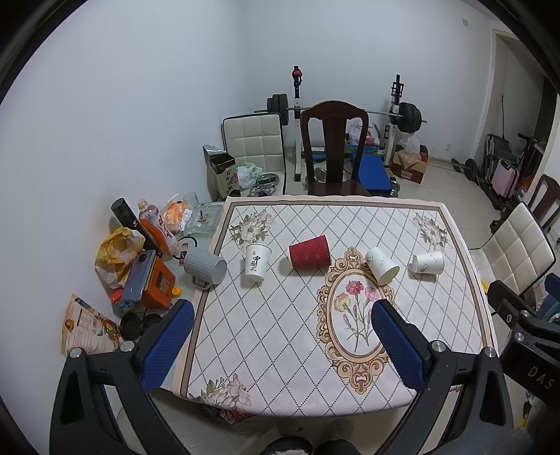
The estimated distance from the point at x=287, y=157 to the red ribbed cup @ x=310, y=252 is 212cm.
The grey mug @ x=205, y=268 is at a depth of 54cm.
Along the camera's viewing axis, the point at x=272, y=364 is 44cm out.
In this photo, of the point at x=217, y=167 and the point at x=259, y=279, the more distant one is the point at x=217, y=167.
